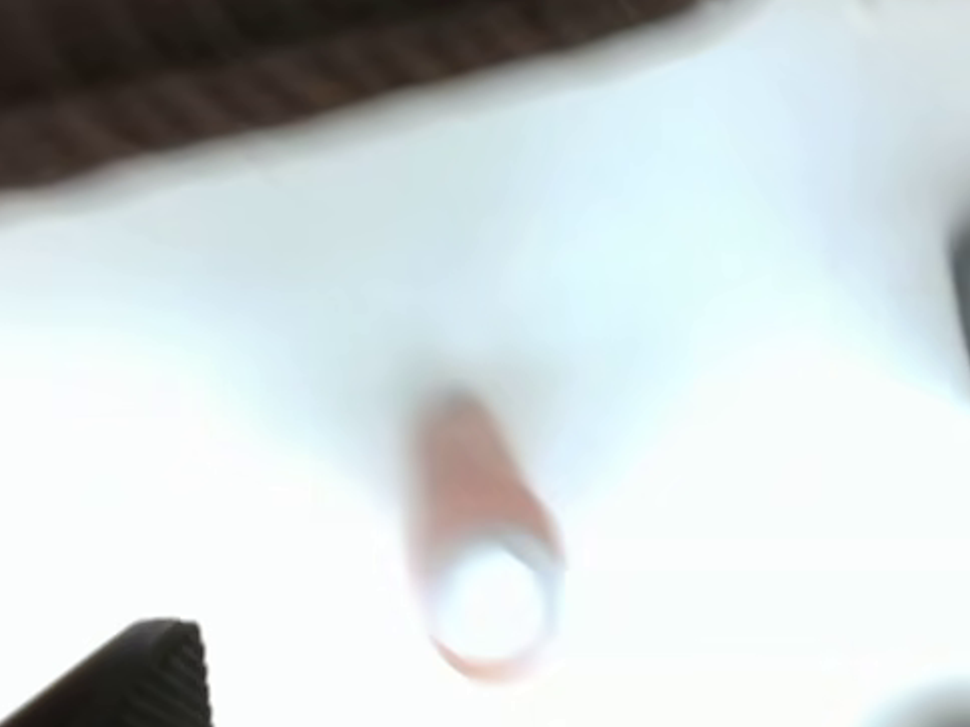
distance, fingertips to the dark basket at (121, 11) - 23.7 centimetres.
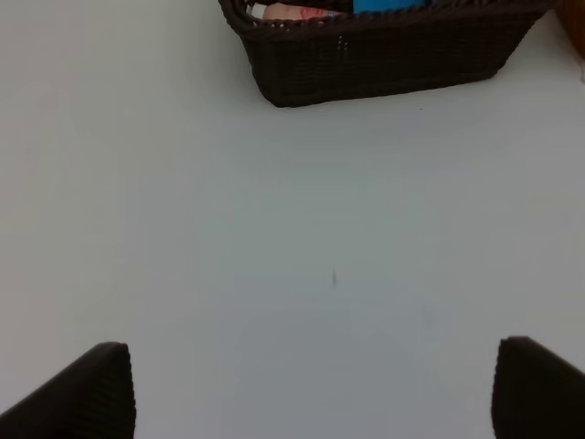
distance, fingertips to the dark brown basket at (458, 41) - 29.7 centimetres.
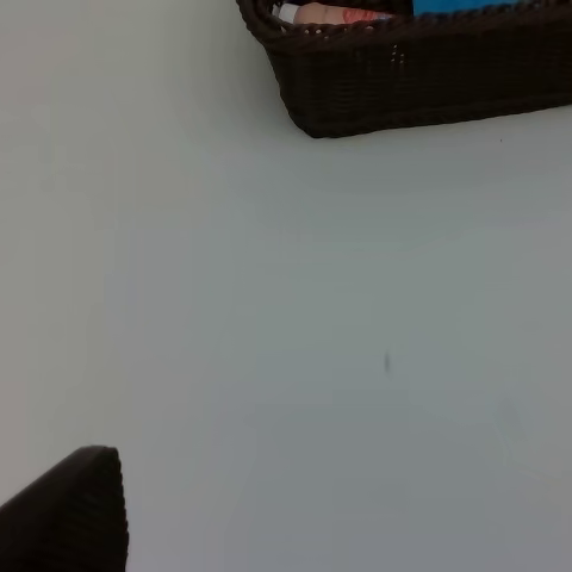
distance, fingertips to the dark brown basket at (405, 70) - 27.3 centimetres.
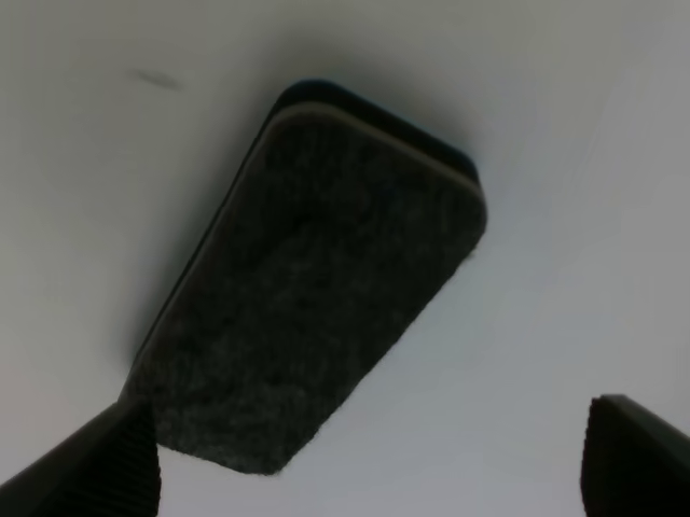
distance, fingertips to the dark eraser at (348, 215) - 4.5 centimetres.
